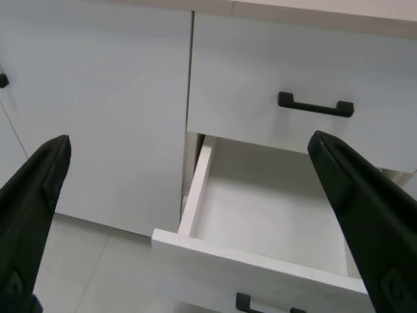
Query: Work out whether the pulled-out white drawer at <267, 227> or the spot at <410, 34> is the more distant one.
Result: the pulled-out white drawer at <267, 227>
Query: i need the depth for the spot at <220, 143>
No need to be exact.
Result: 79cm
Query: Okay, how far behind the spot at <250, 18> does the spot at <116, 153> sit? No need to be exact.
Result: 23cm
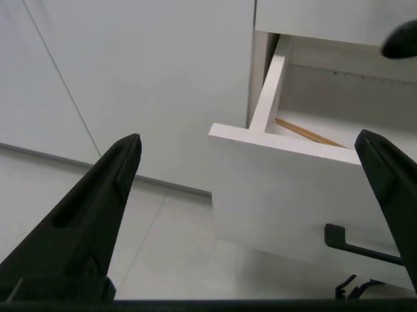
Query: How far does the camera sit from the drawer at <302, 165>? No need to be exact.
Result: 26cm
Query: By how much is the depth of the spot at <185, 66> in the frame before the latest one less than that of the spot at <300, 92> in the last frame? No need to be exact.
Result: 10cm
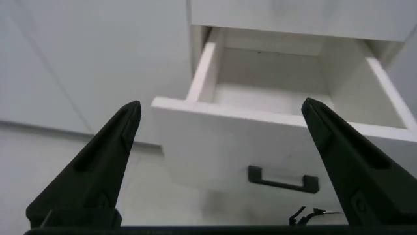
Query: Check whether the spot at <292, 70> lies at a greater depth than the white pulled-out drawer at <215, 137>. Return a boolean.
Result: true
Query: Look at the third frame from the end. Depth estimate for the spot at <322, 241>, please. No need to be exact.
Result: 65cm
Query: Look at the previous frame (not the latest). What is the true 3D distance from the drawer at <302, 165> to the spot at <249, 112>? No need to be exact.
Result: 27cm
